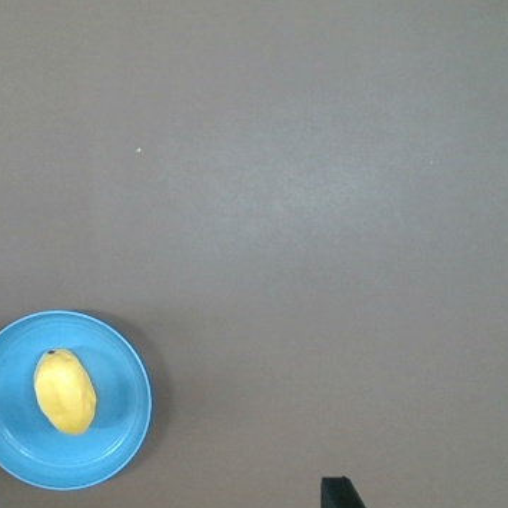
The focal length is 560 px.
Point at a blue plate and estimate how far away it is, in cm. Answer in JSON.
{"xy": [53, 460], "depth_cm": 61.1}
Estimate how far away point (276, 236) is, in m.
0.596
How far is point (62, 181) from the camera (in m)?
0.597
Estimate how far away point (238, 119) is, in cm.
58.7
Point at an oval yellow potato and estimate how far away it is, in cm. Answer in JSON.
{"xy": [66, 395], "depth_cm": 54.7}
